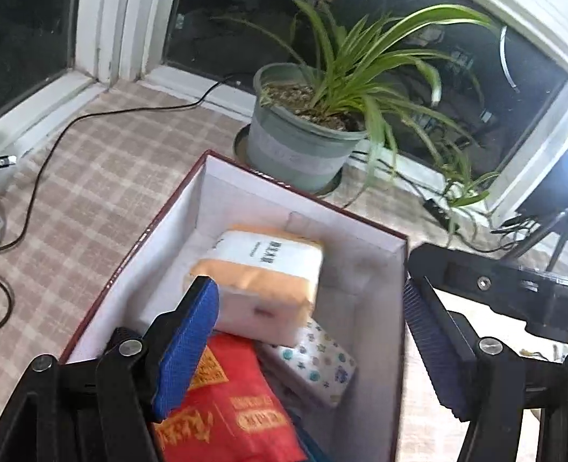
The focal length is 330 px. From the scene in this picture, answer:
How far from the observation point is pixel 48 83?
1.156ft

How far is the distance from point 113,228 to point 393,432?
0.294m

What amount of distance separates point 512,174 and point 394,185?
8.86 inches

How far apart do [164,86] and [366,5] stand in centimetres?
33.1

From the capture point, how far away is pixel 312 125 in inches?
12.21

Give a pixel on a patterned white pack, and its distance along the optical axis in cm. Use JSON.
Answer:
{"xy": [313, 364], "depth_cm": 22.9}

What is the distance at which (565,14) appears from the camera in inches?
9.52

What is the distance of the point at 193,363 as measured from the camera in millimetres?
94

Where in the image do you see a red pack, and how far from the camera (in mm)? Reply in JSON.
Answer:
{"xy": [227, 422], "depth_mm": 152}

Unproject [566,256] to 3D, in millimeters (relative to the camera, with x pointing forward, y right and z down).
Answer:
(565, 647, 81)

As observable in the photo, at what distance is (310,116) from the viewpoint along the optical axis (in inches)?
14.77

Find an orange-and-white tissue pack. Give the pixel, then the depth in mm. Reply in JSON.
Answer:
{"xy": [264, 272], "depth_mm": 222}

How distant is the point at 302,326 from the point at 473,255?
12.4 cm

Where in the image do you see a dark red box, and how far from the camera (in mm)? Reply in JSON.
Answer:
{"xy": [295, 197], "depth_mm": 268}

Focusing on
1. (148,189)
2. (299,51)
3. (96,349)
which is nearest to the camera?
(96,349)

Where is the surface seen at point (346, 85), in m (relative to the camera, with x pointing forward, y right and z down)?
(0.339, 0.067, -0.160)

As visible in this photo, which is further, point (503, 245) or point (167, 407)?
point (503, 245)

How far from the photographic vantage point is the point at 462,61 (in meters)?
0.385

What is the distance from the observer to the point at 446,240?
45.5 cm

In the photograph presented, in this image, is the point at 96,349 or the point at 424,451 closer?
the point at 96,349

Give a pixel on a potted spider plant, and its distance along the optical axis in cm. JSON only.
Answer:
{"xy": [297, 137], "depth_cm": 33.0}

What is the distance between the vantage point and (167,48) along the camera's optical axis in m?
0.465
